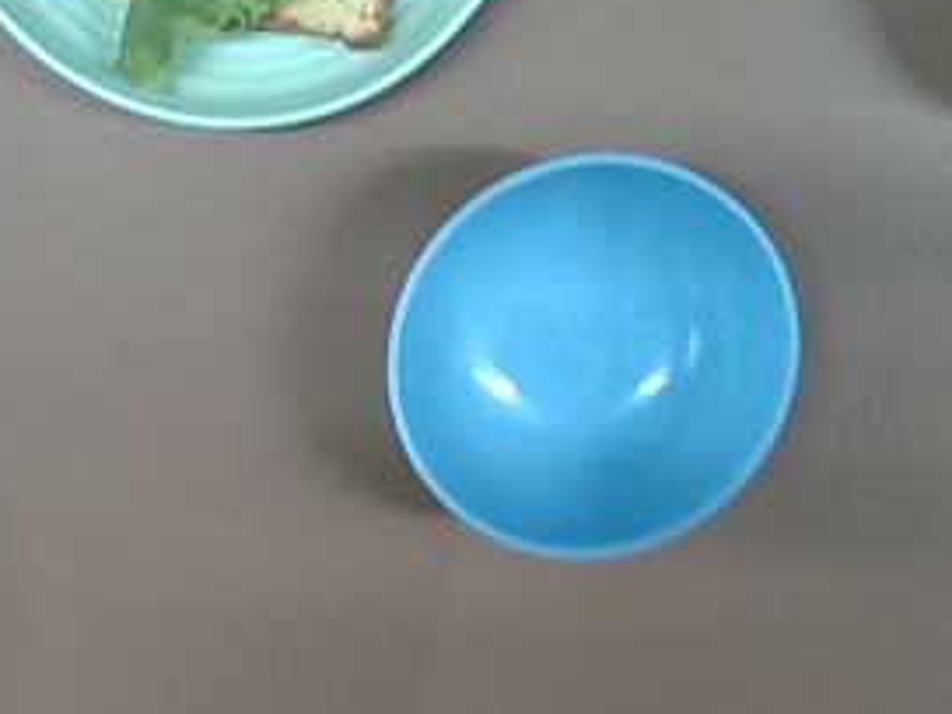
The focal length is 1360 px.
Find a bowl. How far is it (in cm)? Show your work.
Position in the image: (589, 358)
Endpoints: (390, 355), (796, 355)
Size in pixels = 796 - 390 = 406 px
Physical size: about 13.4 cm
Distance from the camera = focal length * physical size / size in pixels = 1360 * 13.4 / 406 = 44.9 cm
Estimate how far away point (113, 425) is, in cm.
50.5
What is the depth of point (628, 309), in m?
0.475
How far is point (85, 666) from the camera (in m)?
0.537
